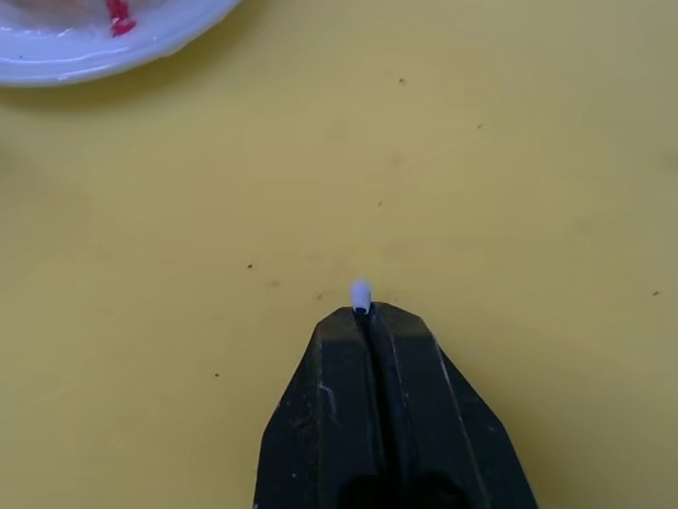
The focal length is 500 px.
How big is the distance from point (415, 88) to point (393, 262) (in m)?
0.06

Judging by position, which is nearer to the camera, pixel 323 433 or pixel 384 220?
pixel 323 433

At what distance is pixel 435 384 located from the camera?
69 mm

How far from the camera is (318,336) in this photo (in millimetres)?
78

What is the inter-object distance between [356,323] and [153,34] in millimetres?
110

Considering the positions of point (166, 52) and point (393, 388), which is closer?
point (393, 388)

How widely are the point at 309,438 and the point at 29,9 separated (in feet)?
0.48

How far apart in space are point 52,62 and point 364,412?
138mm

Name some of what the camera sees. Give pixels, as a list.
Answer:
- match (361, 295)

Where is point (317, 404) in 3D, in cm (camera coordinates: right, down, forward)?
(-0.3, 2.0, 6.6)

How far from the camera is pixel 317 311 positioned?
115 mm

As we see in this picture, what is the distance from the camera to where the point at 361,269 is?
0.12 metres

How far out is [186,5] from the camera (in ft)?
0.48

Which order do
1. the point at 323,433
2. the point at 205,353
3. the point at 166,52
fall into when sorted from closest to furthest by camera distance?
the point at 323,433, the point at 205,353, the point at 166,52

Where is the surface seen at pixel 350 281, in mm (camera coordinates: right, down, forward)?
(2, 6, 118)

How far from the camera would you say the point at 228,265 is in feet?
0.40

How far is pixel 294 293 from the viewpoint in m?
0.12

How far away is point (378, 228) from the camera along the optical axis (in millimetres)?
125
